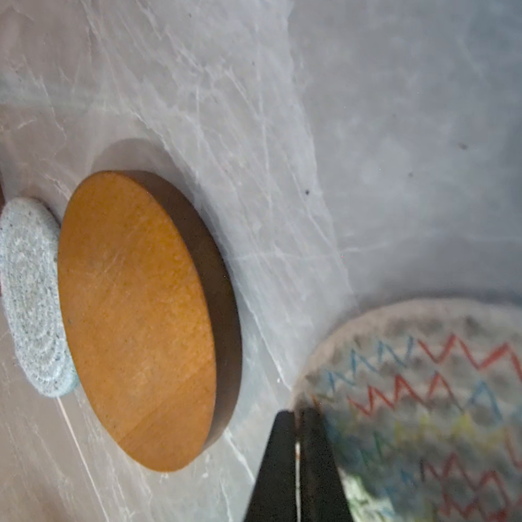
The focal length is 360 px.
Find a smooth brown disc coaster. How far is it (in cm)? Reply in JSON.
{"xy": [146, 291], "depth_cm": 12.7}
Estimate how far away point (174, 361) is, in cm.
12.1
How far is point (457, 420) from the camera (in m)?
0.074
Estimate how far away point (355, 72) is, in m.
0.085
